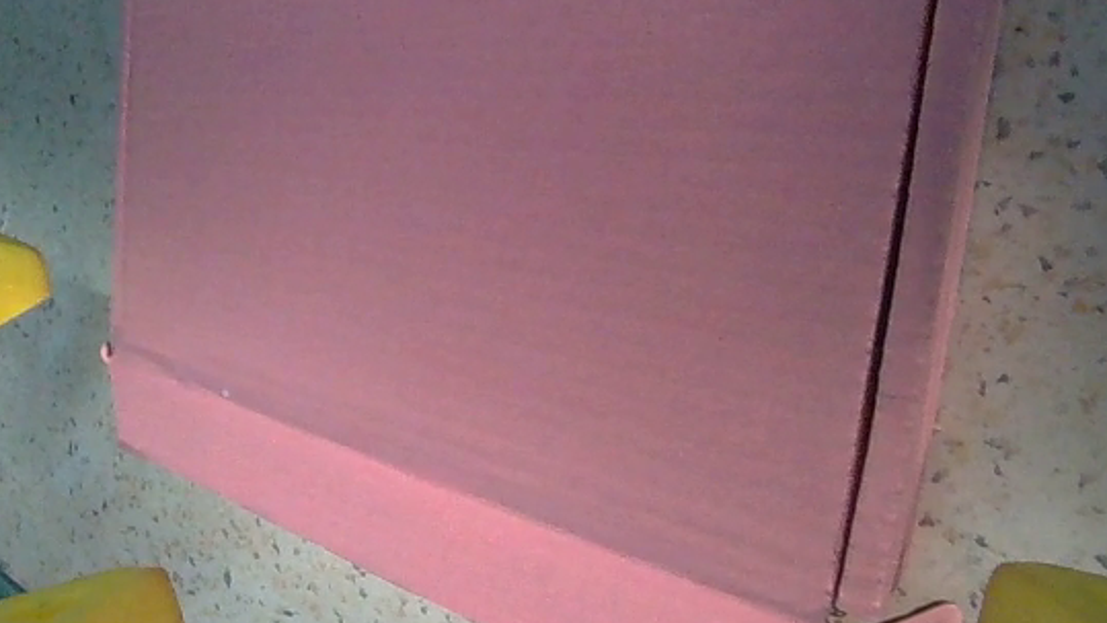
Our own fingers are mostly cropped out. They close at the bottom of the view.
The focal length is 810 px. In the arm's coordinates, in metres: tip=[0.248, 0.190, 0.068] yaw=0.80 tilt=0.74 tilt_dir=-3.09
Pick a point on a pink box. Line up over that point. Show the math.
Pink box: at (551, 130)
Where the gripper would land: (693, 544)
Error right in the picture: about -0.023 m
Error up in the picture: about 0.064 m
Picture right, in the arm's axes = (cos(yaw), sin(yaw)) = (cos(0.80), sin(0.80)) = (0.697, 0.717)
Picture up, in the arm's axes = (-sin(yaw), cos(yaw)) = (-0.717, 0.697)
Move = error right * picture right + error up * picture up = -0.023 * (0.697, 0.717) + 0.064 * (-0.717, 0.697) = (-0.062, 0.028) m
Target = tip + move = (0.248, 0.190) + (-0.062, 0.028) = (0.186, 0.218) m
Distance to move = sqrt((-0.062)^2 + 0.028^2) = 0.068 m
Already lined up (within 0.02 m)? 0.068 >= 0.02, so no
